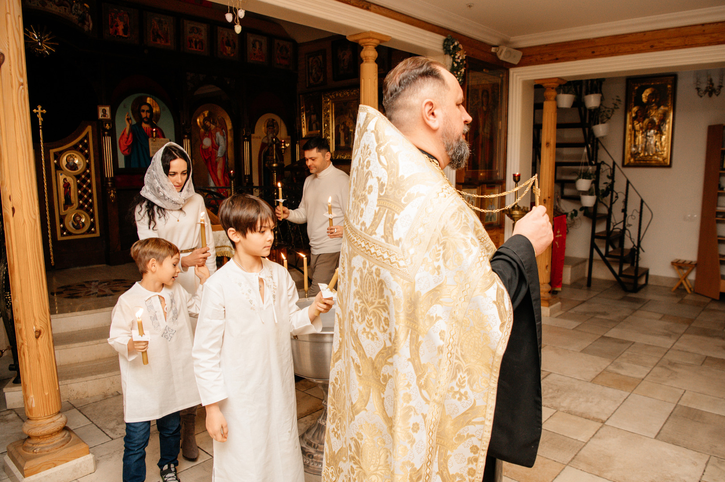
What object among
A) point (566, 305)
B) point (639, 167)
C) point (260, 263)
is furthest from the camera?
point (639, 167)

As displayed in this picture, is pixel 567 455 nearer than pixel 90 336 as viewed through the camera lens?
Yes

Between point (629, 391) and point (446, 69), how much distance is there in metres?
3.81

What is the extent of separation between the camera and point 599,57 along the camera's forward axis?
566 centimetres

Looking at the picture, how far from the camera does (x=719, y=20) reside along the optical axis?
492 cm

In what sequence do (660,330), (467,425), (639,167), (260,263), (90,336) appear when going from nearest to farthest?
(467,425)
(260,263)
(90,336)
(660,330)
(639,167)

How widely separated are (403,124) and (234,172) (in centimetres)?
748

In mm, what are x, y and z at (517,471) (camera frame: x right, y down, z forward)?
(934, 1391, 2949)

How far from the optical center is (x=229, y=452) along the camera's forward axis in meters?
1.98

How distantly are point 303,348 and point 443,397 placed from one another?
4.26ft

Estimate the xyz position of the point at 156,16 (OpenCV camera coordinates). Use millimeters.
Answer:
(-3040, -3314, 7223)

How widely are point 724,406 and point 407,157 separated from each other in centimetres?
408

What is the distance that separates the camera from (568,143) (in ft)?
27.4

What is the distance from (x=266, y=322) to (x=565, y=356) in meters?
3.83

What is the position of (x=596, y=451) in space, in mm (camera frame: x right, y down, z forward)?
(1515, 1366, 3166)

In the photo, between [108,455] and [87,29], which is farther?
[87,29]

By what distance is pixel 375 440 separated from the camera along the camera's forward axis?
129 centimetres

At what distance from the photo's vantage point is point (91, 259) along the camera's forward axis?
713 centimetres

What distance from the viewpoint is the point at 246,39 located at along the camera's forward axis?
8172 mm

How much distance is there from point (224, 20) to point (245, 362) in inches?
292

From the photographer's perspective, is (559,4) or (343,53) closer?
(559,4)

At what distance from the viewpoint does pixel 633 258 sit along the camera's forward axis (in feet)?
27.0

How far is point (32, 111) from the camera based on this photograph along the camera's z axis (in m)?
6.50
